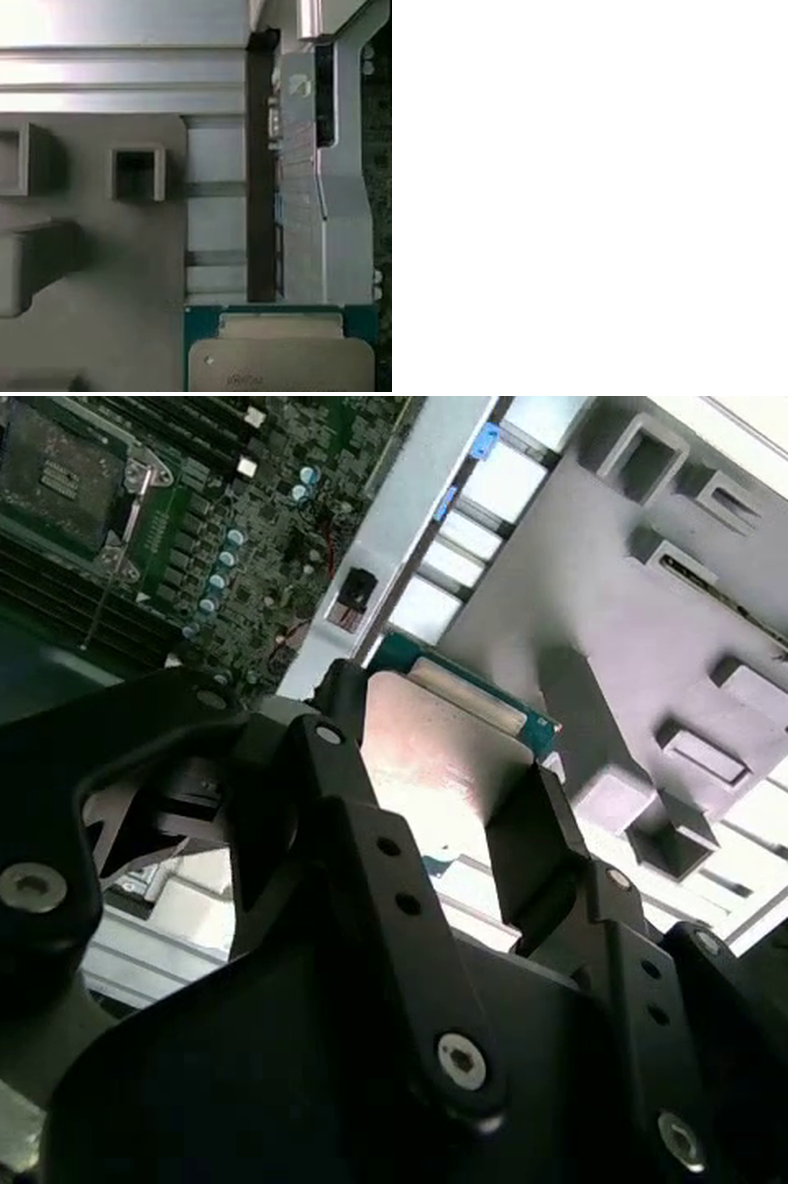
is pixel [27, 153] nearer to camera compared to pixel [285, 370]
no
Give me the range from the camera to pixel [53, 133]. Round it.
The depth is 39 cm.
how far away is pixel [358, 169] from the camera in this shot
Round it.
I'd estimate 24 cm.
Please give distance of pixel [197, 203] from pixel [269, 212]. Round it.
I get 4 cm.
